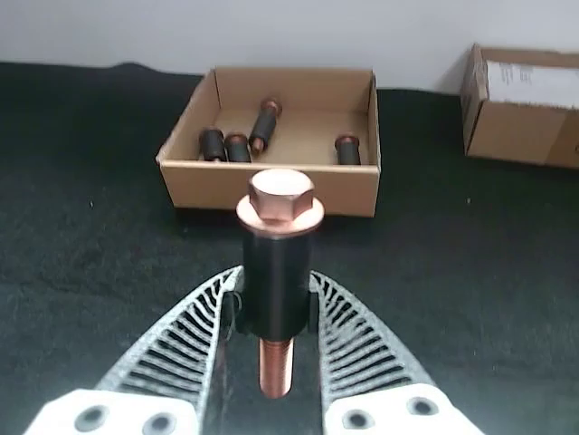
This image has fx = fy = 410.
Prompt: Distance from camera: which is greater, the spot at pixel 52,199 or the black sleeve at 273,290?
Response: the spot at pixel 52,199

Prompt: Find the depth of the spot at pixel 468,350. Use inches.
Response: around 9.2 inches

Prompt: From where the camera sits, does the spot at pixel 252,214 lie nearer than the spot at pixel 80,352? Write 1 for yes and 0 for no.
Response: 1

